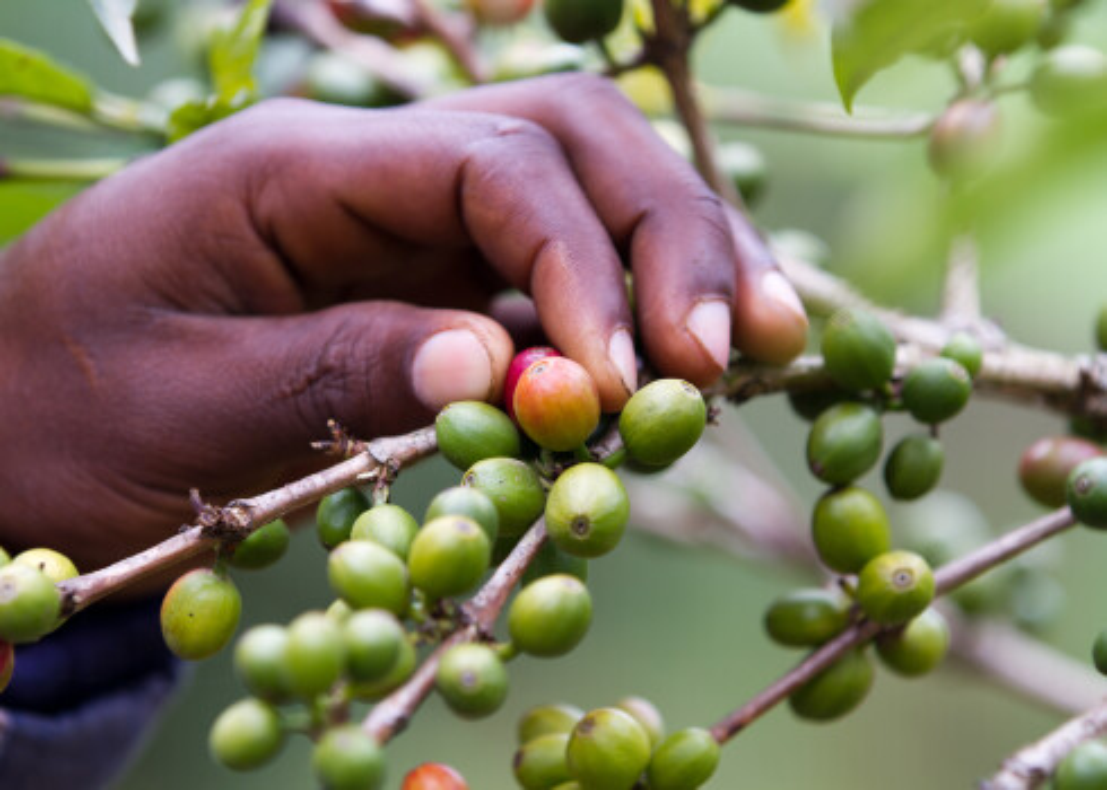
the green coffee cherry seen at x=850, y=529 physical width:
1.3 cm
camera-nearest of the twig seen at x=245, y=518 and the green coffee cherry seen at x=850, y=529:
the twig
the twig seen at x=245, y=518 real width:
0.5 cm
